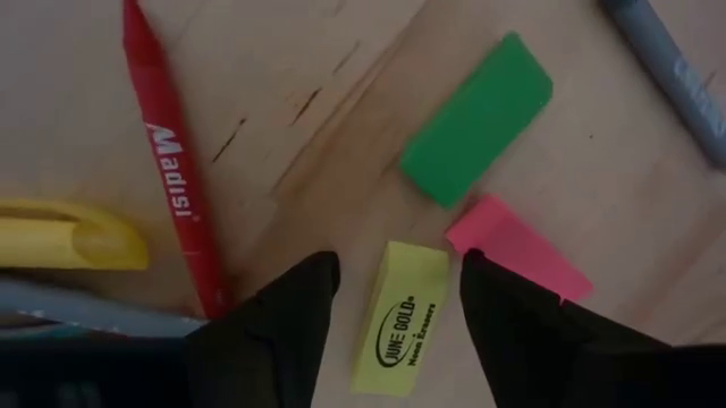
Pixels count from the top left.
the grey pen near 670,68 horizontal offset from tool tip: Right by 66 millimeters
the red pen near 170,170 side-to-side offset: Left by 50 millimeters
